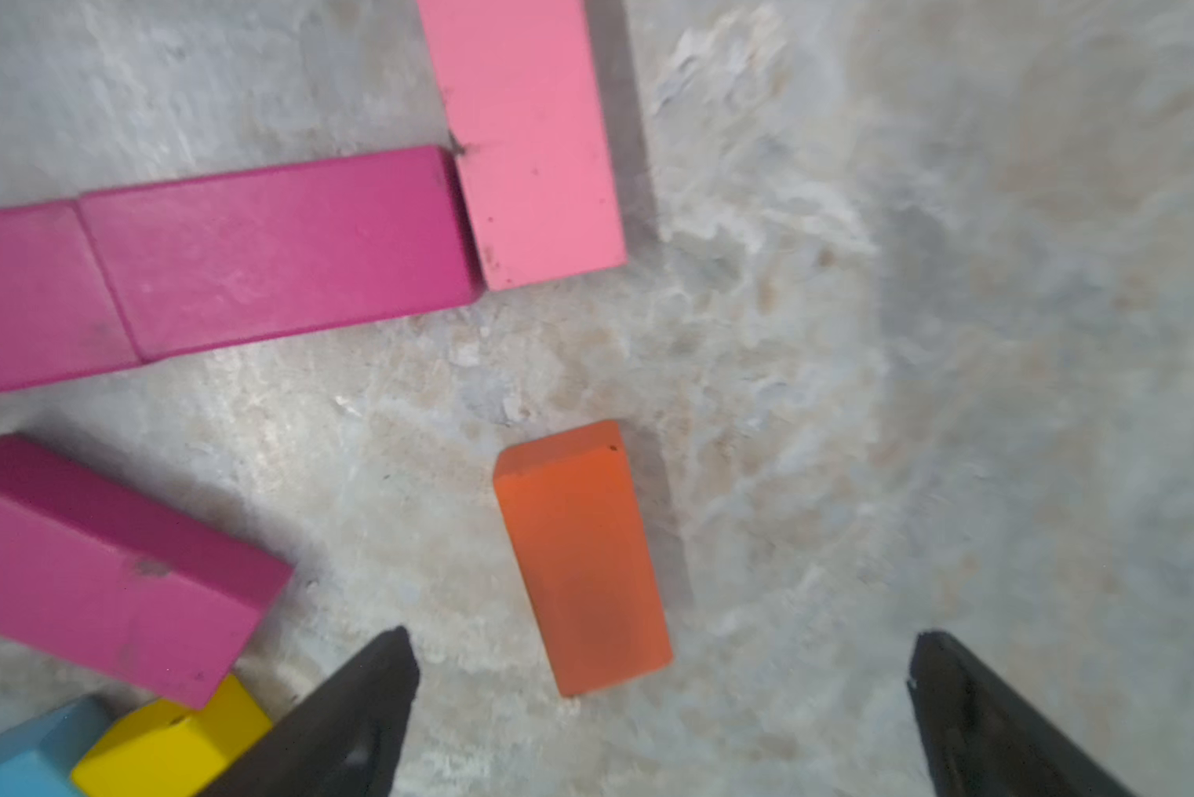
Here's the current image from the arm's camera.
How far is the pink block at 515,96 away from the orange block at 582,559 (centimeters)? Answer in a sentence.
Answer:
From the pink block at 515,96 to the orange block at 582,559 it is 9.2 cm.
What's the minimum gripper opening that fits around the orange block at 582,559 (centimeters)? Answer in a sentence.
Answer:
Side to side, the width of the orange block at 582,559 is about 3.0 cm.
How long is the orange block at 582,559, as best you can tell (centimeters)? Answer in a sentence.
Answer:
The longest visible dimension of the orange block at 582,559 is 6.2 cm.
